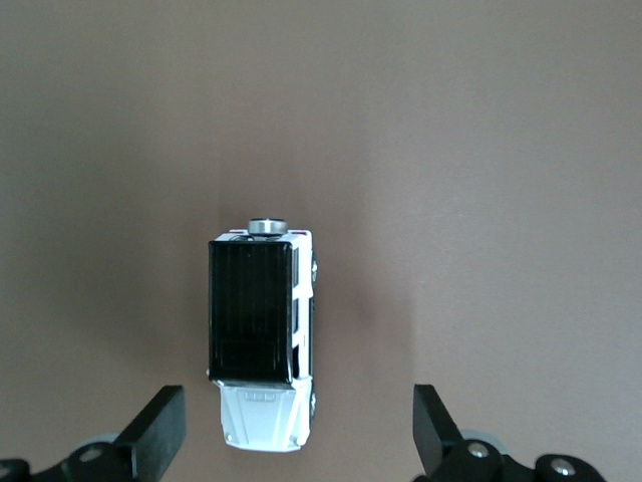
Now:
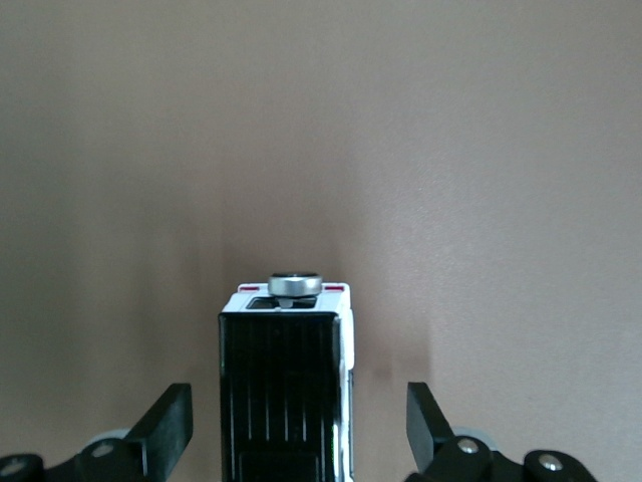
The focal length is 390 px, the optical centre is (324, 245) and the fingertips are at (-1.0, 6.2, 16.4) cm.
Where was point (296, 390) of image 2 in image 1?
[260, 296]
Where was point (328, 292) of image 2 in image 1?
[292, 234]
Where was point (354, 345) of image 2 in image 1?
[312, 279]
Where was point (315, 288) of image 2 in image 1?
[281, 229]
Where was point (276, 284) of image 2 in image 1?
[252, 225]
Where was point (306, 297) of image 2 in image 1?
[274, 236]
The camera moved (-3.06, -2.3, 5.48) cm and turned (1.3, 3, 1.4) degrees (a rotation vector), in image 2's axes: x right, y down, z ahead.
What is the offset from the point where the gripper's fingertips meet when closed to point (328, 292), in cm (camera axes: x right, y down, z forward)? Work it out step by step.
In image 1: (292, 234)
Lens distortion: small
With the camera's turn undone = (292, 234) rotated by (-1.3, -3, -1.4) degrees = (271, 244)
Disparity in x = 271 - 328 = -57 px
Pixels from centre = 271 - 324 = -53 px
Depth = (focal length * move right - pixels from centre * move ahead) / disparity = (390 * (-3.06) - (-53) * 5.48) / (-57) = (-1193.4 - (-290.44)) / (-57) = -902.96 / (-57) = 15.8 cm
Right of the camera = (x - centre x) * depth / focal length = (328 - 324) * 15.8 / 390 = 0.2 cm
Down from the camera = (y - centre y) * depth / focal length = (292 - 245) * 15.8 / 390 = 1.9 cm
From the fingertips = (right, down, depth) - fingertips = (0.2, 1.9, 15.8) - (-1.0, 6.2, 16.4) = (1.2, -4.3, -0.6) cm
Would the fingertips close on that exact spot? no
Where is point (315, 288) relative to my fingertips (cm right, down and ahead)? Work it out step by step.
In image 1: (281, 229)
Lens distortion: small
With the camera's turn undone = (281, 229) rotated by (-1.3, -3, -1.4) degrees = (260, 239)
Disparity in x = 260 - 315 = -55 px
Pixels from centre = 260 - 324 = -64 px
Depth = (focal length * move right - pixels from centre * move ahead) / disparity = (390 * (-3.06) - (-64) * 5.48) / (-55) = (-1193.4 - (-350.72)) / (-55) = -842.68 / (-55) = 15.3 cm
Right of the camera = (x - centre x) * depth / focal length = (315 - 324) * 15.3 / 390 = -0.4 cm
Down from the camera = (y - centre y) * depth / focal length = (288 - 245) * 15.3 / 390 = 1.7 cm
From the fingertips = (right, down, depth) - fingertips = (-0.4, 1.7, 15.3) - (-1.0, 6.2, 16.4) = (0.6, -4.5, -1.1) cm
Would the fingertips close on that exact spot? no
